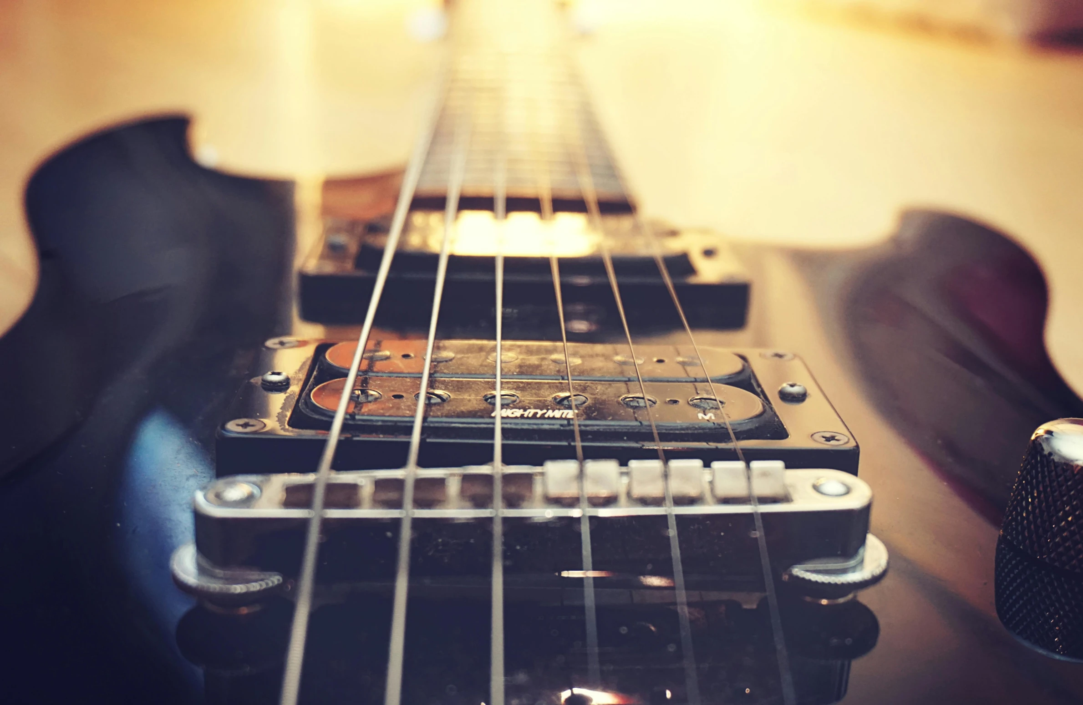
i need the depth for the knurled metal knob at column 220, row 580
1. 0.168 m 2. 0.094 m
1
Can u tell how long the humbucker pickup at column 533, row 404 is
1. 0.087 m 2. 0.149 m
1
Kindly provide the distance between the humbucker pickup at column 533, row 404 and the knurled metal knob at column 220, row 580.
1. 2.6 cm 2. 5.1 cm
2
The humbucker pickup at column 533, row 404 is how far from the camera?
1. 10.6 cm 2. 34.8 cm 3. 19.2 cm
3
